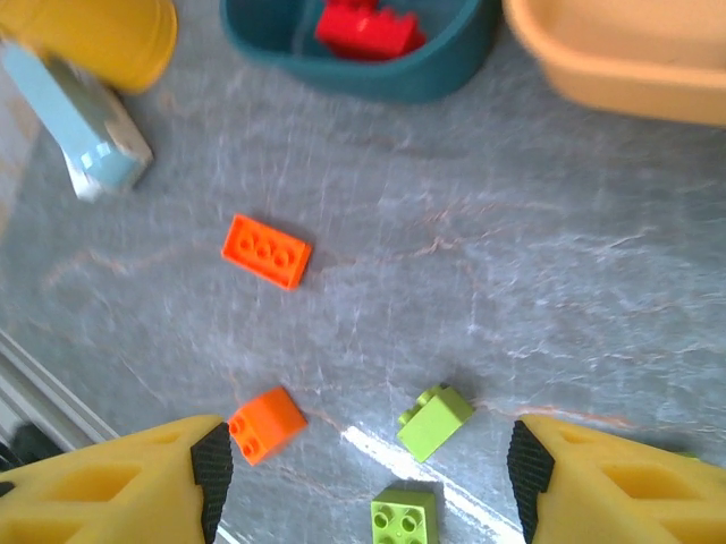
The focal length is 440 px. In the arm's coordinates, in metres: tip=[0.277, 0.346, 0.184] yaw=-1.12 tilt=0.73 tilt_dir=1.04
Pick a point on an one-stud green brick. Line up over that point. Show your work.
One-stud green brick: pixel (442, 410)
Where the gripper would land: (503, 368)
Gap right in the picture ≈ -0.025 m
Gap up in the picture ≈ -0.019 m
Picture right, in the arm's axes = (cos(yaw), sin(yaw)) = (cos(-1.12), sin(-1.12)) = (0.436, -0.900)
Picture up, in the arm's axes = (-sin(yaw), cos(yaw)) = (0.900, 0.436)
Move = gap right × picture right + gap up × picture up = -0.025 × (0.436, -0.900) + (-0.019) × (0.900, 0.436) = (-0.028, 0.014) m
New position = tip + move = (0.277, 0.346) + (-0.028, 0.014) = (0.249, 0.360) m
Distance to move = √((-0.028)² + 0.014²) = 0.031 m
Lined up to begin with (within 0.02 m)? 0.031 ≥ 0.02, so no
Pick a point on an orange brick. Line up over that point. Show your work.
Orange brick: pixel (268, 422)
Where the gripper would land: (503, 368)
Gap right in the picture ≈ -0.140 m
Gap up in the picture ≈ -0.036 m
Picture right, in the arm's axes = (cos(yaw), sin(yaw)) = (cos(-1.12), sin(-1.12)) = (0.436, -0.900)
Picture up, in the arm's axes = (-sin(yaw), cos(yaw)) = (0.900, 0.436)
Move = gap right × picture right + gap up × picture up = -0.140 × (0.436, -0.900) + (-0.036) × (0.900, 0.436) = (-0.093, 0.110) m
New position = tip + move = (0.277, 0.346) + (-0.093, 0.110) = (0.184, 0.456) m
Distance to move = √((-0.093)² + 0.110²) = 0.144 m
Lined up to begin with (within 0.02 m)? 0.144 ≥ 0.02, so no
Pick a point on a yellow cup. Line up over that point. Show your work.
Yellow cup: pixel (121, 40)
Where the gripper would land: (503, 368)
Gap right in the picture ≈ -0.270 m
Gap up in the picture ≈ 0.246 m
Picture right, in the arm's axes = (cos(yaw), sin(yaw)) = (cos(-1.12), sin(-1.12)) = (0.436, -0.900)
Picture up, in the arm's axes = (-sin(yaw), cos(yaw)) = (0.900, 0.436)
Move = gap right × picture right + gap up × picture up = -0.270 × (0.436, -0.900) + 0.246 × (0.900, 0.436) = (0.104, 0.350) m
New position = tip + move = (0.277, 0.346) + (0.104, 0.350) = (0.381, 0.696) m
Distance to move = √(0.104² + 0.350²) = 0.365 m
Lined up to begin with (within 0.02 m)? 0.365 ≥ 0.02, so no
